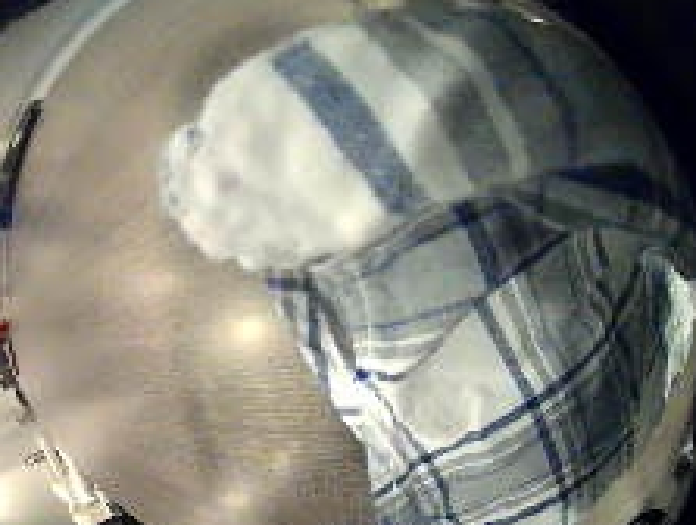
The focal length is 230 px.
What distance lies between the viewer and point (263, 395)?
0.252 ft

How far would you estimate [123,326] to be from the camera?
0.302 ft

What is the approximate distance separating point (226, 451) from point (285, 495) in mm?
38

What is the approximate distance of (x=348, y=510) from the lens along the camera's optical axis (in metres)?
0.066

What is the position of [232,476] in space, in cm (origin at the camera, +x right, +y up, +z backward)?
(-5.6, -10.7, -7.5)

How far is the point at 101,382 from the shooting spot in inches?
3.74

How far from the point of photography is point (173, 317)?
3.39 inches

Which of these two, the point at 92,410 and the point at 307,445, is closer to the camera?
the point at 307,445

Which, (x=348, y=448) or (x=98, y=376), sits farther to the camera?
(x=98, y=376)

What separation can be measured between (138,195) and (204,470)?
0.522 feet

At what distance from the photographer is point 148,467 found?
3.28 inches

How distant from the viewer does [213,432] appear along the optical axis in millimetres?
78

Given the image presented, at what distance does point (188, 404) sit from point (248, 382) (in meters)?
0.043

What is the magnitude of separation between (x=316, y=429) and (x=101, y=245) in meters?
0.167

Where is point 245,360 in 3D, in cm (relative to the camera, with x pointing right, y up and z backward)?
(-4.0, -3.7, -7.9)

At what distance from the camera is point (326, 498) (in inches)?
2.68

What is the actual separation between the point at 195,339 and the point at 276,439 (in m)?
0.057

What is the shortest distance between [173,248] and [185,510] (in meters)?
0.189

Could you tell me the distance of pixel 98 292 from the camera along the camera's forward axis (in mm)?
98

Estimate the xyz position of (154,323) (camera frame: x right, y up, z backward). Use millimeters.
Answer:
(-95, -24, -88)
